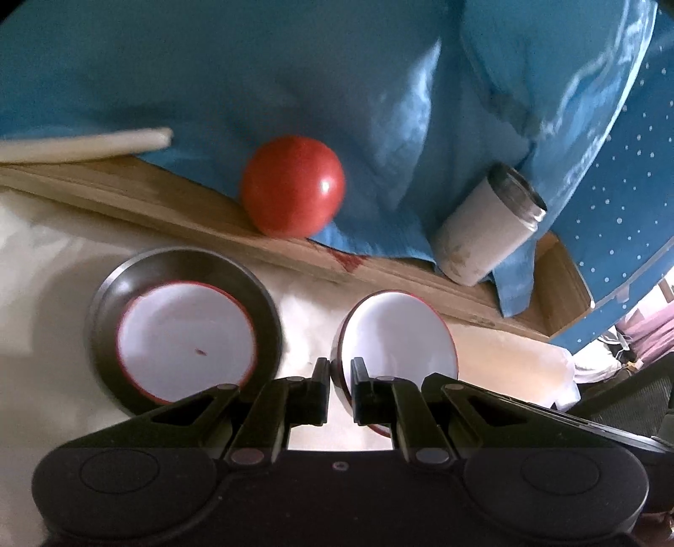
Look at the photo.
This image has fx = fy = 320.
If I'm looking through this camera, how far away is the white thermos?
9.5 in
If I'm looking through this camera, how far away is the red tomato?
7.1 in
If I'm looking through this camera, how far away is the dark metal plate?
6.0 in
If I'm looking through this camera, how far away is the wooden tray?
7.5 in
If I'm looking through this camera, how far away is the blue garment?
6.6 in
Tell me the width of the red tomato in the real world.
2.7 in
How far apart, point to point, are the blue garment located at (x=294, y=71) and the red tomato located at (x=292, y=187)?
3.2 in
